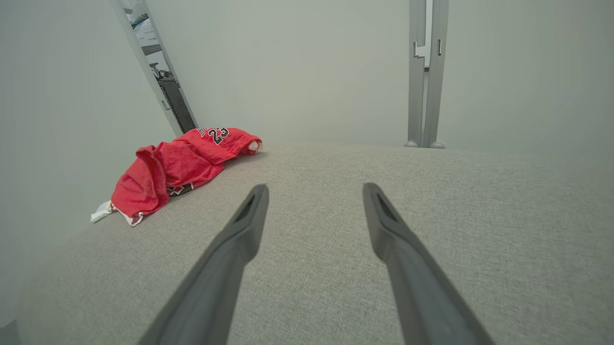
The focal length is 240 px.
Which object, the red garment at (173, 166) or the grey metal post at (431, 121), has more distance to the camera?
The grey metal post.
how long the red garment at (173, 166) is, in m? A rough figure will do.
Approximately 0.25 meters.
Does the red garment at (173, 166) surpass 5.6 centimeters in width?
Yes.
